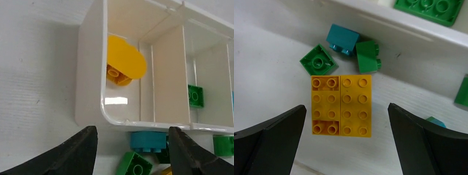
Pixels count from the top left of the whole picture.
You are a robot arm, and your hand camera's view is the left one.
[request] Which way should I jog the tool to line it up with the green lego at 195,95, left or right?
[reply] right
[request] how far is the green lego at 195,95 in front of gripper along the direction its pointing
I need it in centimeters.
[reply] 16.2
